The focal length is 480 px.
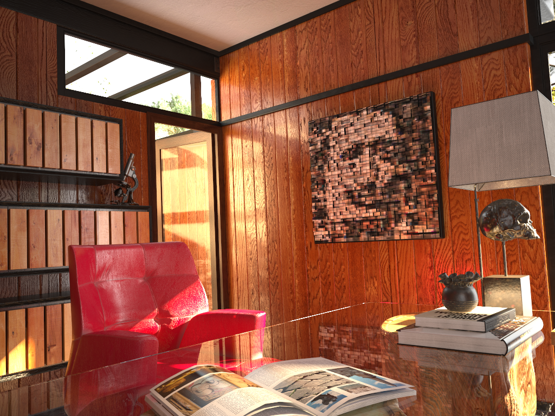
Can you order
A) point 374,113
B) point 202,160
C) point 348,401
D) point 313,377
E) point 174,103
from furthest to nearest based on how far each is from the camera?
point 202,160
point 174,103
point 374,113
point 313,377
point 348,401

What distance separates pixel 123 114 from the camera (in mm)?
3371

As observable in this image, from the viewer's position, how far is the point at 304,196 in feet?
11.5

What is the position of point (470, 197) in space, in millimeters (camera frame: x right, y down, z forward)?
(1096, -60, 2726)

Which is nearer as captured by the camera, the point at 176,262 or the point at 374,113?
the point at 176,262

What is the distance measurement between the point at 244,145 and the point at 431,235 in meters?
1.74

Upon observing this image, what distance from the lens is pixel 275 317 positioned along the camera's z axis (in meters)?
3.64

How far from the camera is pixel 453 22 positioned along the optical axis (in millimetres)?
2817

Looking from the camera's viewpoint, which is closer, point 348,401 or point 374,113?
point 348,401

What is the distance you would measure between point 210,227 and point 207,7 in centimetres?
171

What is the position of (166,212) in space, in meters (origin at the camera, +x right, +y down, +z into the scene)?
(-1.00, 0.04, 4.32)

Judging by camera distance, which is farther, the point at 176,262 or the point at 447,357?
the point at 176,262

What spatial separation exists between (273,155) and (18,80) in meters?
1.76

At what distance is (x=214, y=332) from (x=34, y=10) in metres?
2.33

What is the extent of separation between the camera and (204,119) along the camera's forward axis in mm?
3963

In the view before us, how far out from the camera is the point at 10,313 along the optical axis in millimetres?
2416

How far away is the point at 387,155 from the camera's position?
9.84ft

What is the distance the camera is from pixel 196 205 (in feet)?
13.6

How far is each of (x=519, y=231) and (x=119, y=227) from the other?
220cm

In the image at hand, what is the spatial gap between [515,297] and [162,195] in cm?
333

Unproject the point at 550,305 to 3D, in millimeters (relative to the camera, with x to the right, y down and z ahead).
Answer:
(1405, 501, 2474)

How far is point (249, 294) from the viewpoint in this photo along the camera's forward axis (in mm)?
3827

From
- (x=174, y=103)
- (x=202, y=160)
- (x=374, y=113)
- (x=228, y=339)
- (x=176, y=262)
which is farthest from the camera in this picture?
(x=202, y=160)
